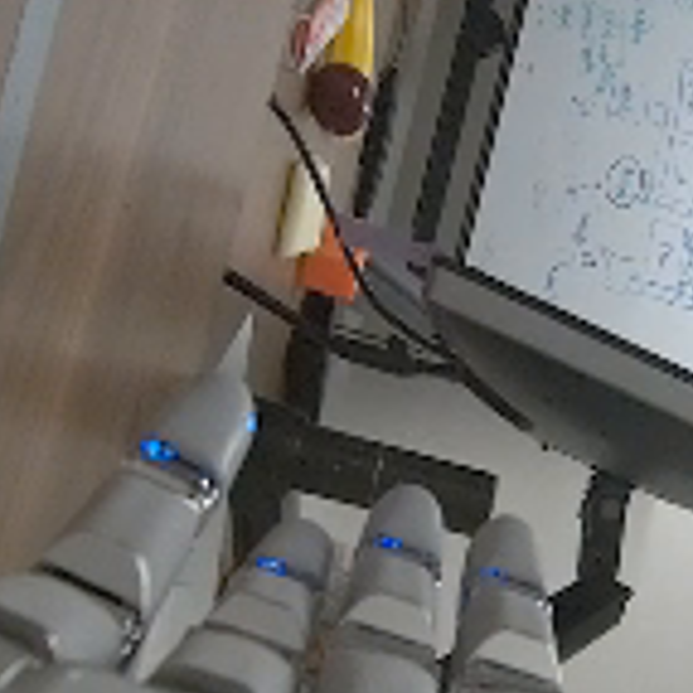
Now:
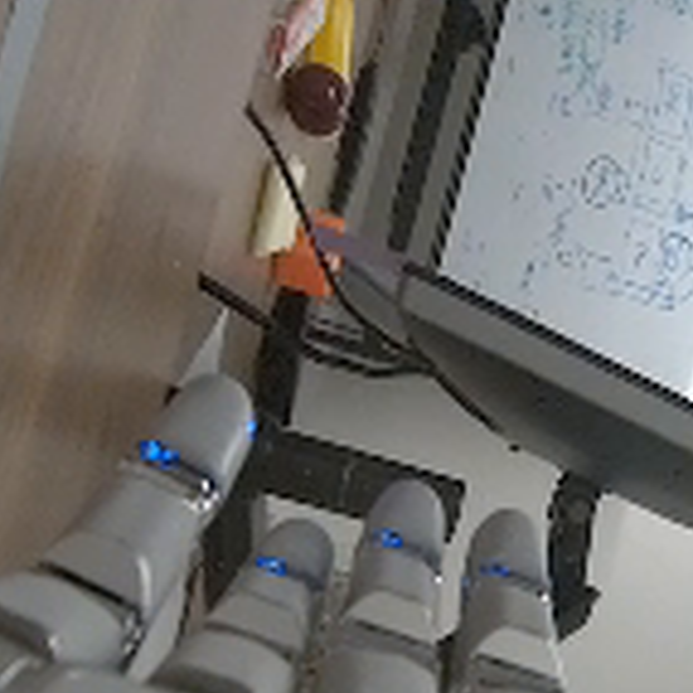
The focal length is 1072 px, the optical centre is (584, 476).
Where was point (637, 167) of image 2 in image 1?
[661, 166]
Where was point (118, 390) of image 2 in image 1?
[143, 388]
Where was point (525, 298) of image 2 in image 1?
[552, 294]
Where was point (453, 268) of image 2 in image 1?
[479, 263]
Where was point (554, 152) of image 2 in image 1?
[576, 154]
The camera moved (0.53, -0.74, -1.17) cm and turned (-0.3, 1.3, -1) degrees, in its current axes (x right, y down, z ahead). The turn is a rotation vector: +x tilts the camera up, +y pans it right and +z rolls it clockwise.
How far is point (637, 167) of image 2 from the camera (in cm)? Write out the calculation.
Same point in image 1: (661, 166)
Lens distortion: small, but non-square pixels can throw off triangulation
Depth: about 212.1 cm
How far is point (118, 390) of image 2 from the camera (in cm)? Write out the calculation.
Same point in image 1: (143, 388)
Lens distortion: small, but non-square pixels can throw off triangulation
Depth: about 43.0 cm
